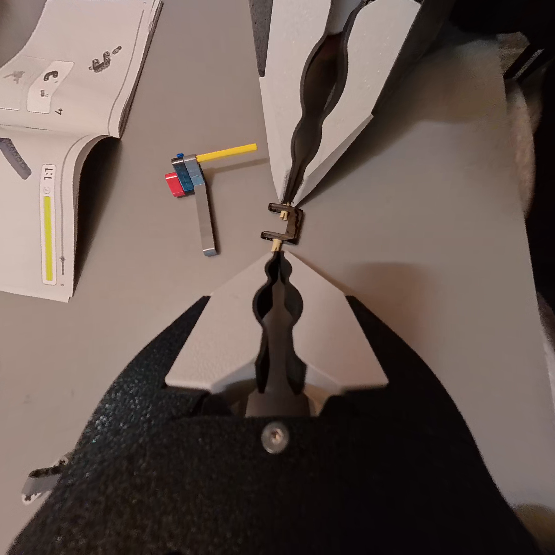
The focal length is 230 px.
What's the camera depth reading for pixel 369,375? [mm] Estimated at 67 millimeters.
Which would the camera see as farther away: pixel 490,25 or pixel 386,275? That would be pixel 490,25.
What's the distance to pixel 128,166 from the camera position? [mm] About 174 millimeters.
Which sits further from the lens, pixel 82,281 or pixel 114,16? That's pixel 114,16.
Depth to pixel 257,226, please. [mm] It's roughly 159 millimeters from the lens.
Between pixel 386,275 and pixel 257,226, what's the distance? [mm] About 90 millimeters, straight-line.
